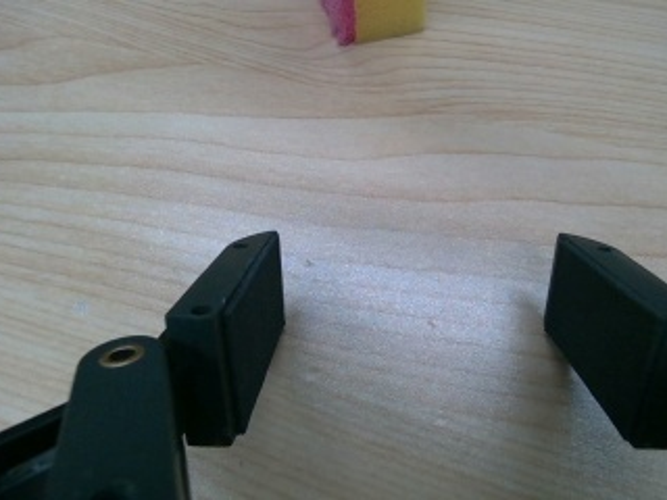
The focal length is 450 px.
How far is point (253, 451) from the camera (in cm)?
9.3
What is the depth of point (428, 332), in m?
0.106
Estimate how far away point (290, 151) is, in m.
0.132
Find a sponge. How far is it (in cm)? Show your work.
Location: (378, 26)
Edge pixels: (332, 22), (424, 22)
Span in pixels = 424 - 332 = 92 px
Physical span ≈ 3.1 cm
Depth = focal length × physical span / span in pixels = 450 × 3.1 / 92 = 15.2 cm
